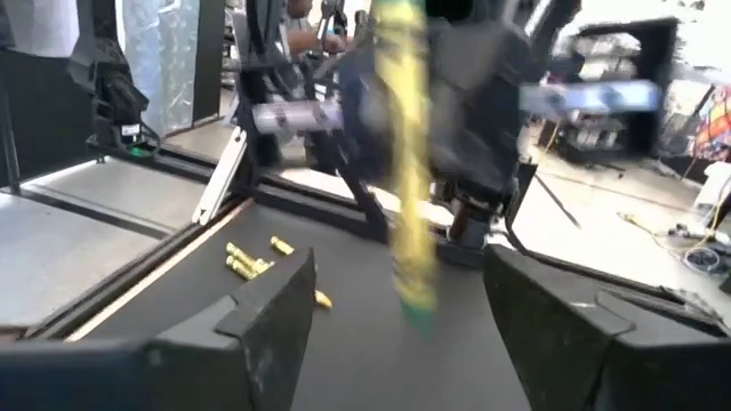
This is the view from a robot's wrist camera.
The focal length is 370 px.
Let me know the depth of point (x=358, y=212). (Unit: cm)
Maybe 59.0 cm.
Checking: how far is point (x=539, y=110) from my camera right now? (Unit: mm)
It's roughly 151 mm from the lens.
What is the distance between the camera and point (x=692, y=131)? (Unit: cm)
Somewhere near 425.8 cm.
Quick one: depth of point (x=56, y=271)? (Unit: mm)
Point (x=56, y=271) sits about 1438 mm away.
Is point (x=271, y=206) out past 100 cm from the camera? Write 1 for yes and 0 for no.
0
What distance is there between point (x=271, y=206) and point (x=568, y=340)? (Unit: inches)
They're about 21.6 in apart.
